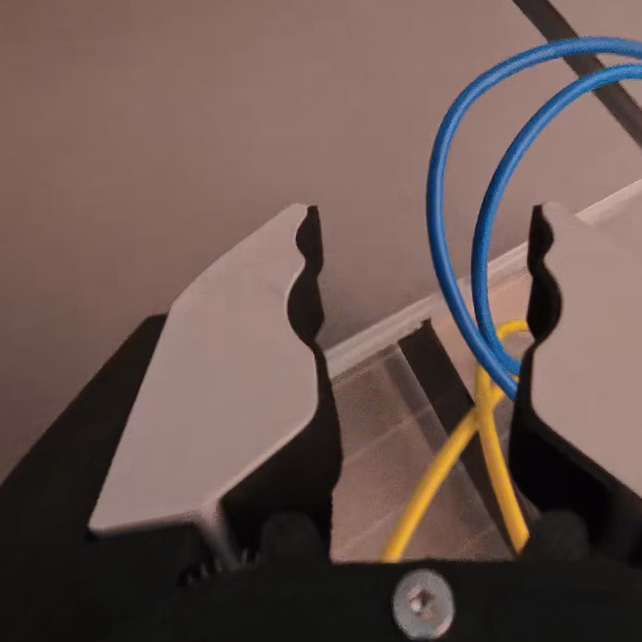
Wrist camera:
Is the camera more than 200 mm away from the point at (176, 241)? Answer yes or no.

Yes.

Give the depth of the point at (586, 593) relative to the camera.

52 mm.

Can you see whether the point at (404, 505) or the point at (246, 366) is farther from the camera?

The point at (404, 505).

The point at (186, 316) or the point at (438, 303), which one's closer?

The point at (186, 316).

